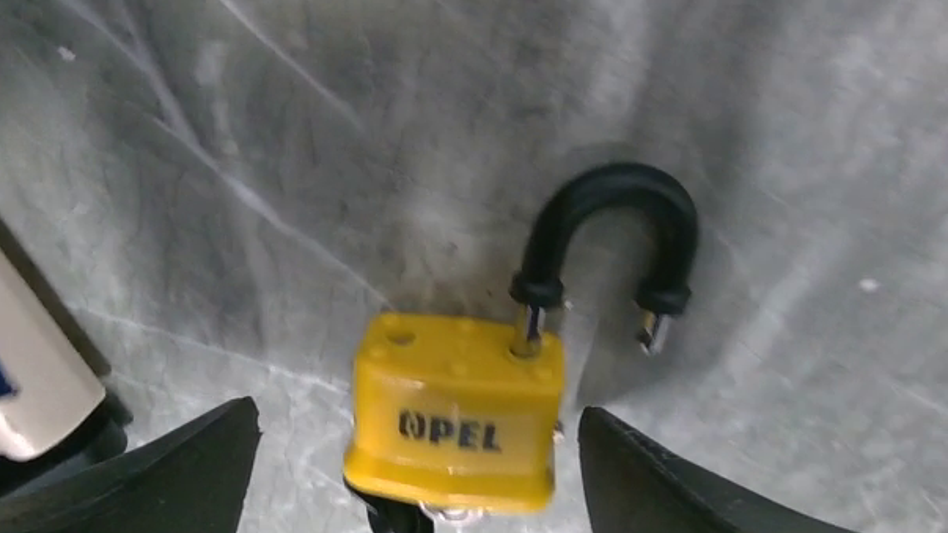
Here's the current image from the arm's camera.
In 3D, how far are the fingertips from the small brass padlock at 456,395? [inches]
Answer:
The gap is 1.1 inches.
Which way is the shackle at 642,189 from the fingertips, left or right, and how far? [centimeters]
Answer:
Maybe 4.2 centimeters right.
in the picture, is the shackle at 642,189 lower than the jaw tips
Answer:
No.
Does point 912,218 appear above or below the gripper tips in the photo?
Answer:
In the photo, point 912,218 is above the gripper tips.
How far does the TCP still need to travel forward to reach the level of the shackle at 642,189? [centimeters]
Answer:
About 1.3 centimeters along the axis.
